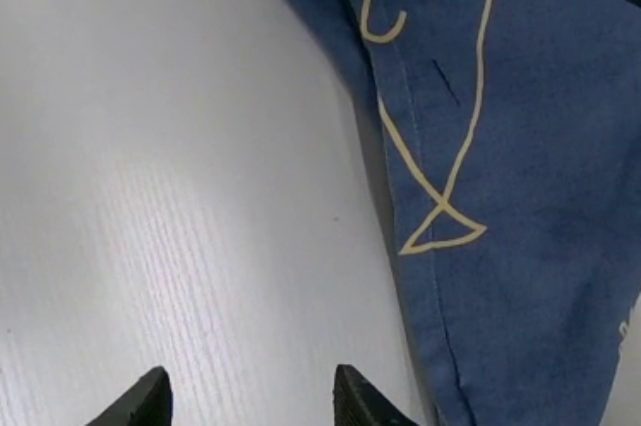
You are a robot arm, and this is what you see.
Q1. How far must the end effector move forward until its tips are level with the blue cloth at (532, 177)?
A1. approx. 8.2in

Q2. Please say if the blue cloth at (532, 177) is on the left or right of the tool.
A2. right

